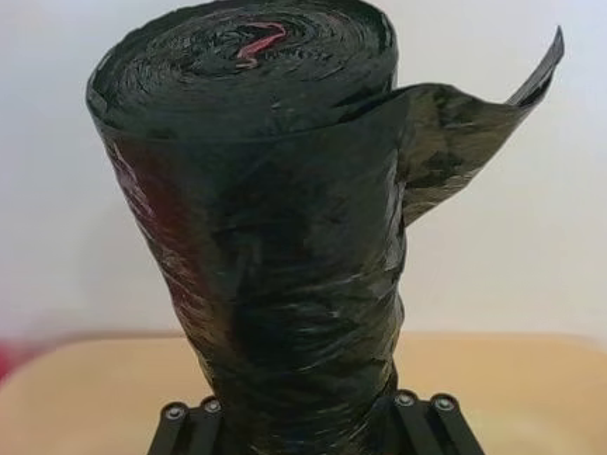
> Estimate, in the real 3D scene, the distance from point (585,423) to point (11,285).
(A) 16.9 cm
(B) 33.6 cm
B
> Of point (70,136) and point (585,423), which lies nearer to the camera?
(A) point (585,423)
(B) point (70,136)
B
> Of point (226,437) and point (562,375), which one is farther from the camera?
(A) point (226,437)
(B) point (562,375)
B
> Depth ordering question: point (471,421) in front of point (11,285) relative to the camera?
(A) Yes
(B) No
B
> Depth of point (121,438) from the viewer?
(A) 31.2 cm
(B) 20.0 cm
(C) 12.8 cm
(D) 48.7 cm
A
